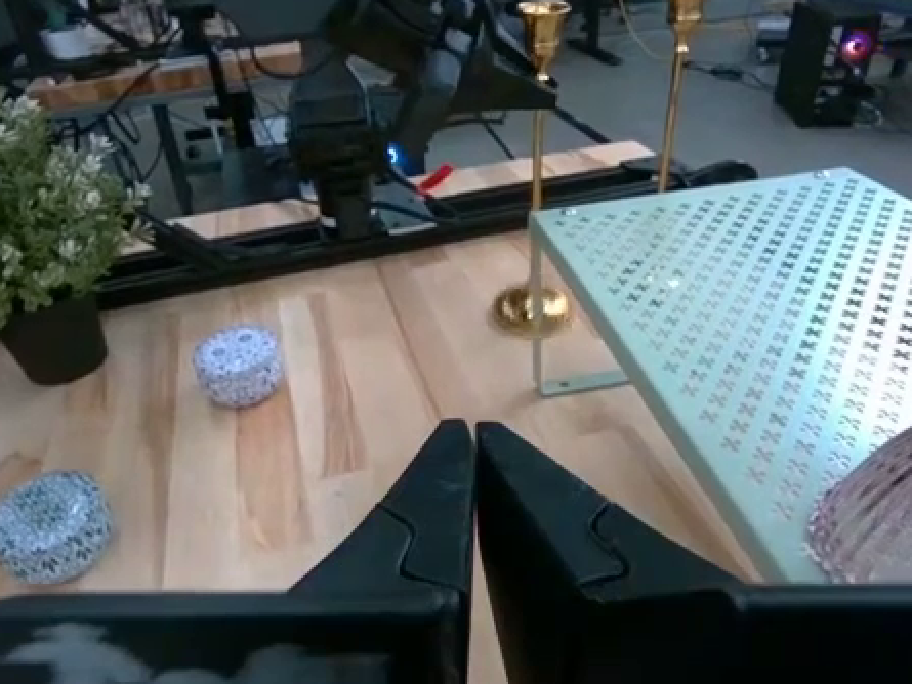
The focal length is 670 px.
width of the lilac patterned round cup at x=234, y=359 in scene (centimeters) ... 6.0
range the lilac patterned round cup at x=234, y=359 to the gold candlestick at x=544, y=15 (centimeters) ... 30.9
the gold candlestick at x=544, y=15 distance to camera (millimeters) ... 410
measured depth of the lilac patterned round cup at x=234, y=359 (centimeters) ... 48.2
